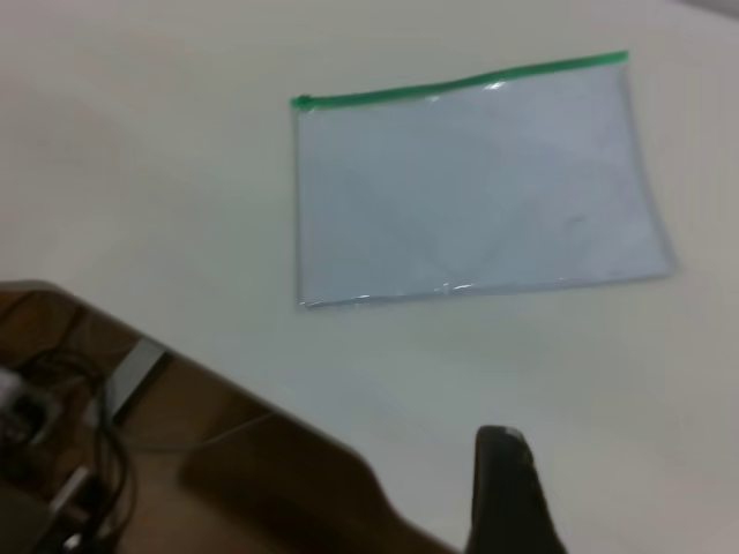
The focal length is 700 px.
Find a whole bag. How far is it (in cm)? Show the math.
Pixel: (472, 186)
Endpoints: (295, 212), (641, 164)
Span in pixels = √((641 − 295)² + (212 − 164)²) = 349 px
True span ≈ 29.6 cm
Distance from the camera = focal length × true span ÷ span in pixels = 700 × 29.6 ÷ 349 = 59.4 cm
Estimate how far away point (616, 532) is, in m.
0.466
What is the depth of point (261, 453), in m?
1.306
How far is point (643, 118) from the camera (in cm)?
62.2
